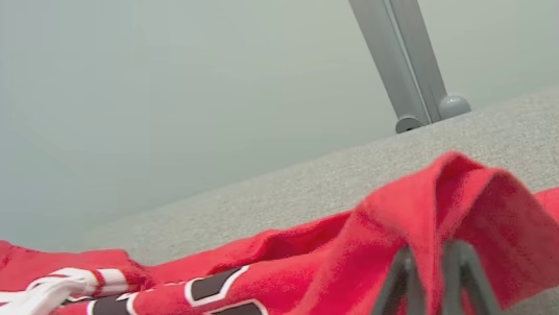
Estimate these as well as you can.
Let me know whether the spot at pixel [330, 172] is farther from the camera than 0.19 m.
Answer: yes
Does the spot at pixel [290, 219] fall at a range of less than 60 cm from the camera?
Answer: yes
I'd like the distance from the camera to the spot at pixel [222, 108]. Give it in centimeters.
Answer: 64.2 cm
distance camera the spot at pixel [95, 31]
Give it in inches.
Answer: 24.6 in
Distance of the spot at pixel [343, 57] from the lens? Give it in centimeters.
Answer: 56.9 cm
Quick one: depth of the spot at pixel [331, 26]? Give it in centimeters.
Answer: 55.6 cm
